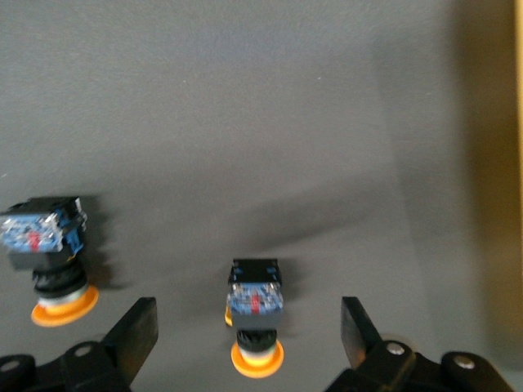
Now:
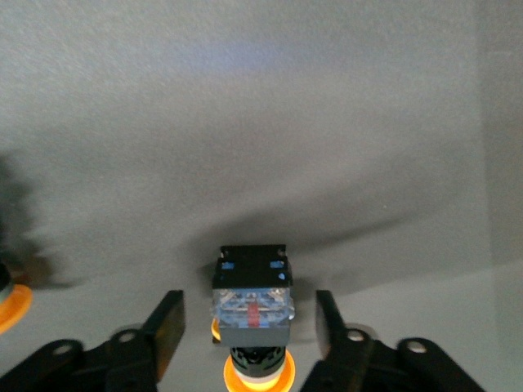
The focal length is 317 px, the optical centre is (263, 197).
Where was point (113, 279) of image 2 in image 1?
[155, 282]
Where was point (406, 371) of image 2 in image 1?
on the gripper
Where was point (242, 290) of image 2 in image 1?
[248, 285]
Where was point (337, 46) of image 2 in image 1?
[308, 136]
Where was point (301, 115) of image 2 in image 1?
[287, 174]
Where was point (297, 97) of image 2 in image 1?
[284, 163]
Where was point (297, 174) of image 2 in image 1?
[285, 210]
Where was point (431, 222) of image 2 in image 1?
[375, 243]
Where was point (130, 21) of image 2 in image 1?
[188, 120]
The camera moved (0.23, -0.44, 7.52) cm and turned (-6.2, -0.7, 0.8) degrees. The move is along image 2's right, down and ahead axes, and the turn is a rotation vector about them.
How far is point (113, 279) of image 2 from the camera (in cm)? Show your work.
Same point in image 1: (155, 282)
Lens distortion: small
Without the rotation = (155, 282) rotated by (6.2, 0.7, -0.8) degrees = (163, 247)
Shift in x = 163 − 113 = 50 px
Pixels from centre = 163 − 263 = -100 px
Depth = (focal length × move right − pixels from centre × move ahead) ÷ shift = (317 × 0.23 − (-100) × 7.52) ÷ 50 = (72.91 − (-752)) ÷ 50 = 824.91 ÷ 50 = 16.5 cm
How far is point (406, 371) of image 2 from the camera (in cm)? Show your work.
Same point in image 1: it moves with the camera, so can't triangulate
Depth by eye ≈ 9.7 cm
